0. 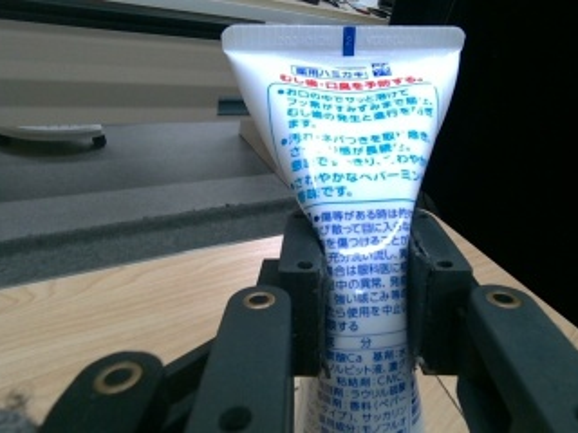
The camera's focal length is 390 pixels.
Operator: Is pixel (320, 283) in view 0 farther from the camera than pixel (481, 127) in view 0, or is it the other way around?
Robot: pixel (481, 127) in view 0
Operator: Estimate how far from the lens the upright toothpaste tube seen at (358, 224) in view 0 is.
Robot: 3.4 inches
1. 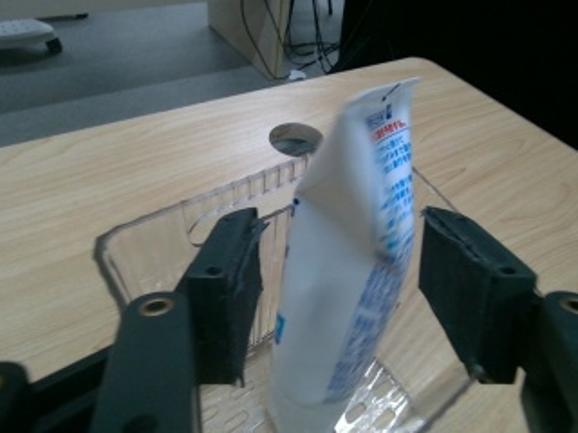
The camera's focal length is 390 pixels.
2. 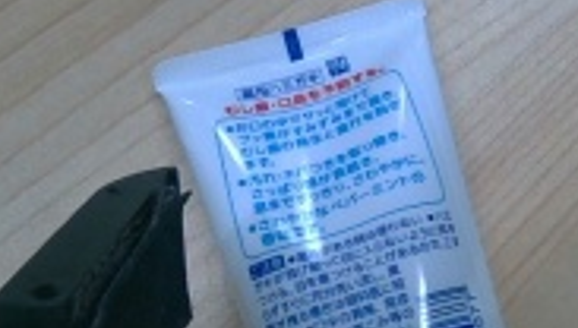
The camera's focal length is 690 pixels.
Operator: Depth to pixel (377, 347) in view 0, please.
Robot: 3.3 inches
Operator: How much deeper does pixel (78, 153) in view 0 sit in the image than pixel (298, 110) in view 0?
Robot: 61.8 inches
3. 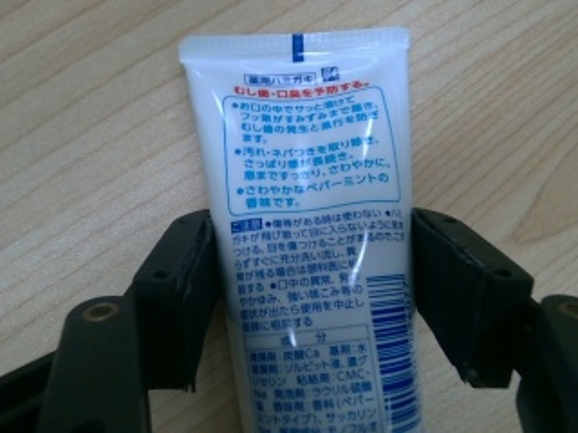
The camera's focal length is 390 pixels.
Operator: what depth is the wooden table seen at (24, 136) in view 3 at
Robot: 4.1 inches
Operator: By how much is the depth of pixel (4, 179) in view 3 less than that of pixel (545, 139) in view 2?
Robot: 2.0 inches
